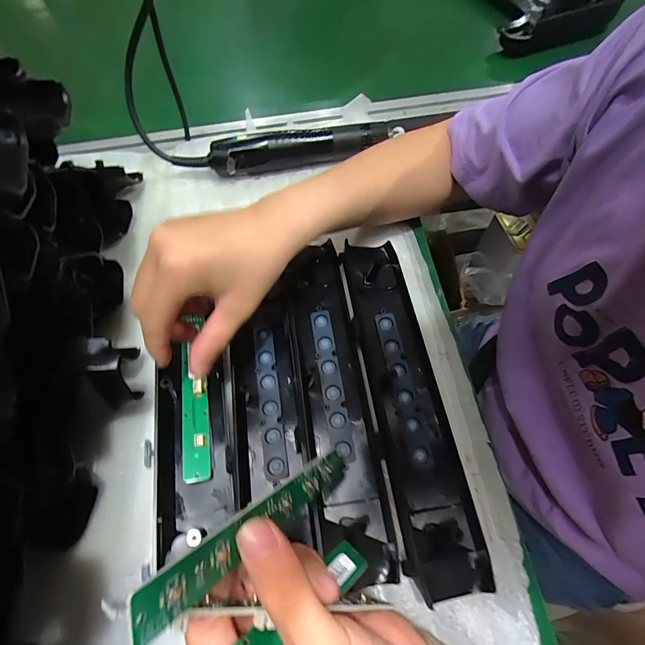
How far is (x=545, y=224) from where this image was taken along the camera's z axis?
0.931ft

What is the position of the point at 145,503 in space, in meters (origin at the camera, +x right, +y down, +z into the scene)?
(-0.128, 0.131, 0.258)

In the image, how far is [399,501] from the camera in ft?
0.82

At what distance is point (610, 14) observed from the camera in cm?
47.9

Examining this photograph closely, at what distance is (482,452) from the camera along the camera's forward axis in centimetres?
26.8

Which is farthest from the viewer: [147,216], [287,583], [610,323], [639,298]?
[147,216]

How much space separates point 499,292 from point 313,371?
965 millimetres

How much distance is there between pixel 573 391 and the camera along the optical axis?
10.34 inches

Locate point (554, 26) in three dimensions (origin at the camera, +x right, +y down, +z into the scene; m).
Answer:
(0.312, -0.398, 0.477)

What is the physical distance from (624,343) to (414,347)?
0.446 ft

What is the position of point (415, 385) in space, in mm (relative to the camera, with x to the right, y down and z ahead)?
(74, 51, 284)

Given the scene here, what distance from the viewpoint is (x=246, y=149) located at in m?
0.38

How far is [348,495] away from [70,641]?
0.20m

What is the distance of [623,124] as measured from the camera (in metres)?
0.21

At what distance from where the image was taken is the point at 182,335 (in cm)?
25.3

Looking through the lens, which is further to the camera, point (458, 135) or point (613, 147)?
point (458, 135)

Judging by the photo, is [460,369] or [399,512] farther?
[460,369]

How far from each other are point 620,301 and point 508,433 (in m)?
0.22

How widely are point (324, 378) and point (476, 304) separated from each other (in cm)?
100.1

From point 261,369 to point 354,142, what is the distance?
0.880ft

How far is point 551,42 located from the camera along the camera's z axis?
0.49 metres

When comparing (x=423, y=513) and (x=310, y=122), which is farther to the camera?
(x=310, y=122)

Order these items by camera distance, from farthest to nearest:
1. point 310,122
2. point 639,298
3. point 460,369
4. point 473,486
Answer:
point 310,122 → point 460,369 → point 473,486 → point 639,298
